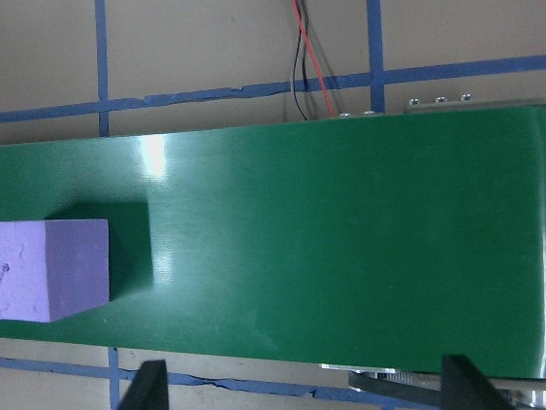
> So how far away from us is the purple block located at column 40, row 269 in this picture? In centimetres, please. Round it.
27cm
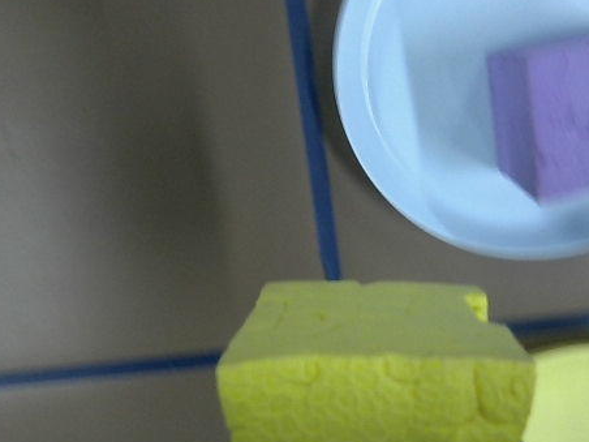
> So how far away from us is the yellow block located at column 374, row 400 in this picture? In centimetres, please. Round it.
11cm
